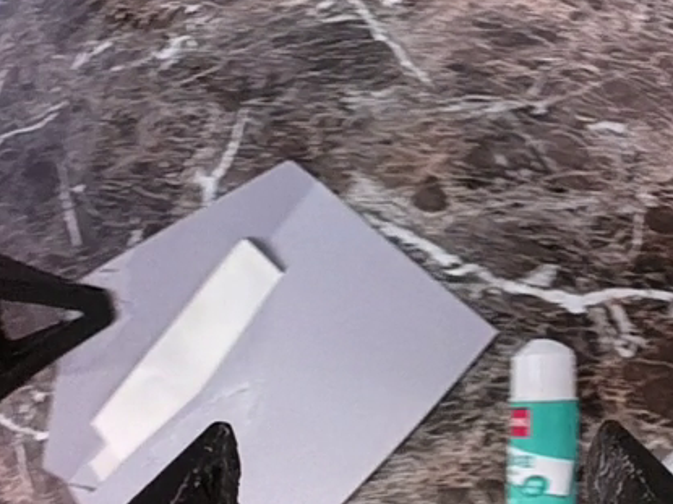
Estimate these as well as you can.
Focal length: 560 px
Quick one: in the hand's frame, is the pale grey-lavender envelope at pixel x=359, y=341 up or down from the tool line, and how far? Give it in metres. It's 0.071 metres down in the gripper's frame.
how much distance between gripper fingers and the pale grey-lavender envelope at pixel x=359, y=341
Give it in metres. Approximately 0.130 metres.
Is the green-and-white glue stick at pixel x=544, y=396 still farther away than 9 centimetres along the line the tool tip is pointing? no
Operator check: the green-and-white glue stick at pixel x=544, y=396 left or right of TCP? The green-and-white glue stick at pixel x=544, y=396? right.
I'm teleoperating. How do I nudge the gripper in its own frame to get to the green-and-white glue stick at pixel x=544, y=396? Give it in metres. You'd move 0.043 metres right, 0.053 metres down and 0.060 metres forward.
